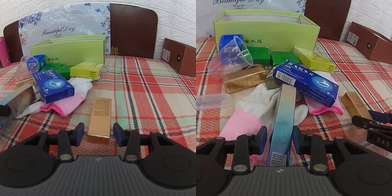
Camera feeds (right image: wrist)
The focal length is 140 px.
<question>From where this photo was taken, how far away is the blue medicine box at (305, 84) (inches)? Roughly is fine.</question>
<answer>8 in from the camera.</answer>
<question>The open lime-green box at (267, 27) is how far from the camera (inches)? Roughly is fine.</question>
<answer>12 in.</answer>
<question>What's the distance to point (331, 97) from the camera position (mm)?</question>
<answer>Roughly 205 mm.</answer>
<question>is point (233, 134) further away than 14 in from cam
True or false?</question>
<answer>False</answer>
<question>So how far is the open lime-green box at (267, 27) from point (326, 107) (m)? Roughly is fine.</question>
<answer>Straight line: 0.23 m.</answer>
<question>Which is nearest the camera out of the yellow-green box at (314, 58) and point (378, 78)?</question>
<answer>The yellow-green box at (314, 58) is the nearer one.</answer>
